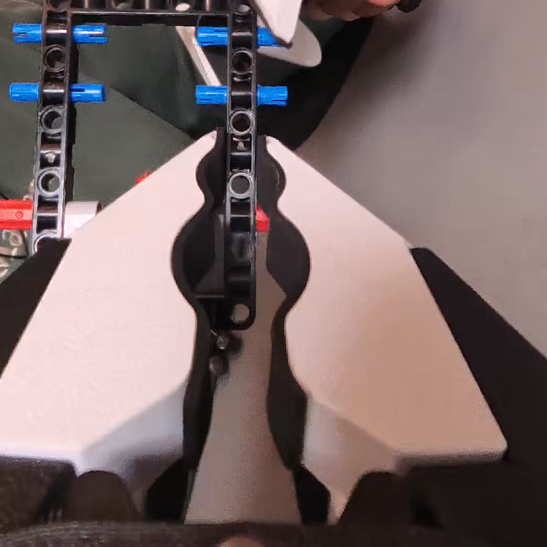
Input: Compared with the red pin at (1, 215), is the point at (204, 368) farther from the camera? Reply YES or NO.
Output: NO
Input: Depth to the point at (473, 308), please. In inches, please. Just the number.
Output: 3
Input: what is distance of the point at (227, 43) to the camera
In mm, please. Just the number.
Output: 132
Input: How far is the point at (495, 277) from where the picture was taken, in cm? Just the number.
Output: 17
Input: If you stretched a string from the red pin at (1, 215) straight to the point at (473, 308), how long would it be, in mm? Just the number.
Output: 109
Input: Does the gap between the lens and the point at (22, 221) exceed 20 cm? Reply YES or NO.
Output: NO
